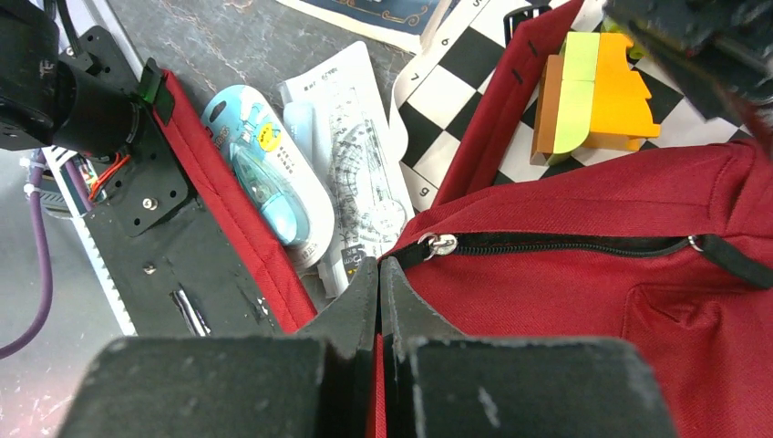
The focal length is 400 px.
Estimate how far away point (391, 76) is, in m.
0.301
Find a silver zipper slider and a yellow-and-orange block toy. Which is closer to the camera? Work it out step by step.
Silver zipper slider: at (441, 242), depth ≈ 16.5 cm
Yellow-and-orange block toy: at (594, 114), depth ≈ 23.7 cm
Comparison: 16.5 < 23.7
Closer to the camera: silver zipper slider
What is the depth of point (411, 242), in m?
0.162
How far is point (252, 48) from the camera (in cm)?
33.3
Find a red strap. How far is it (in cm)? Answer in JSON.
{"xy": [541, 32], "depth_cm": 25.0}
